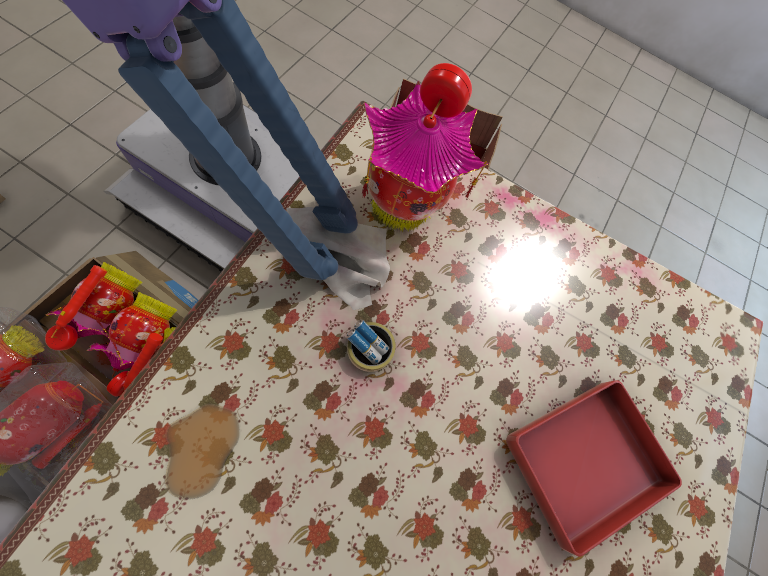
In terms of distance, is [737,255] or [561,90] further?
[561,90]

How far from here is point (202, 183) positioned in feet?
3.626

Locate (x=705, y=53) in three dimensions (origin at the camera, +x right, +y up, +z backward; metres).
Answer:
(1.507, 1.099, -1.861)

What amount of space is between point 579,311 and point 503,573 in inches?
12.92

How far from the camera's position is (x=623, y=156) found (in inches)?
67.03

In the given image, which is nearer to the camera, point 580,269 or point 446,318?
point 446,318

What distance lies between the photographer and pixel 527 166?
5.269 feet

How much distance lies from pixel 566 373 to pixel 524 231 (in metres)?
0.205

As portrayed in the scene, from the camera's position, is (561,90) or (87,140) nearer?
(87,140)

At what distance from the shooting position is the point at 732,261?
1589 mm

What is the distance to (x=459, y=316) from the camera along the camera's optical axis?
0.514m

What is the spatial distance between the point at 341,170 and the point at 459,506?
1.480 feet

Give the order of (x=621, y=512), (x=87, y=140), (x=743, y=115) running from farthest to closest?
(x=743, y=115), (x=87, y=140), (x=621, y=512)

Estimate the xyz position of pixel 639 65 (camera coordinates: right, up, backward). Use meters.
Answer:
(1.241, 1.081, -1.929)

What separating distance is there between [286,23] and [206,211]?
41.63 inches

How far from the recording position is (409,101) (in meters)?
0.453

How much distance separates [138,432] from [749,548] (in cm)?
170.9

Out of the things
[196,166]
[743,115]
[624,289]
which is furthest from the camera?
[743,115]

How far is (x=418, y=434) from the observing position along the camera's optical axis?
1.497ft

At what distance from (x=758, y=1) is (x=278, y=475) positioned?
2.475 meters

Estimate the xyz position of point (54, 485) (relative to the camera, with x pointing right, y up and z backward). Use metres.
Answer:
(-0.325, -0.195, -0.392)

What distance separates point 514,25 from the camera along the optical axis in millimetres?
1897

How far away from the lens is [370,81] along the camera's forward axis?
164.2 cm
